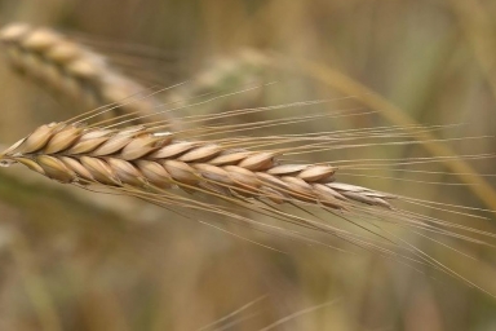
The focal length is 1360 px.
Prompt: In the real world, how long is the dry wheat husk seen at (180, 166)? Answer in mm. A rough figure will do. Digits only.
Response: 87

Prompt: Report the depth value at the wheat ear seen at (72, 70). Answer in mm. A rough figure will do. Digits only.
Response: 395

Prompt: At what distance from the camera does the dry wheat husk seen at (180, 166) appear? Answer in mm. A rough figure will do. Digits only.
Response: 299

Prompt: how far away is the wheat ear seen at (72, 70) from the dry wheat husk seen at (180, 166)
Answer in mm. A rough figure will do. Digits only.
Response: 106

